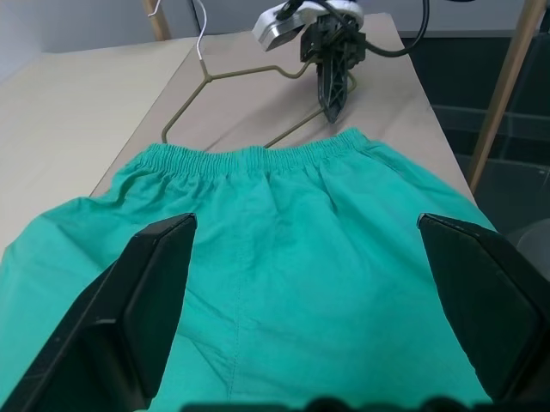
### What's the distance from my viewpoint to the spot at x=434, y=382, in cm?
18.7

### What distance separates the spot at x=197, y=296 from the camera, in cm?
24.2

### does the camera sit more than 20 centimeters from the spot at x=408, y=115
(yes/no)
Yes

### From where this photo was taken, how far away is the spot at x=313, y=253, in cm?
25.8

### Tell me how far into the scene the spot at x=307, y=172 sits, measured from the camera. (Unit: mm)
315

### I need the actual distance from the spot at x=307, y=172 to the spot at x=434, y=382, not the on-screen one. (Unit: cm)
19.2

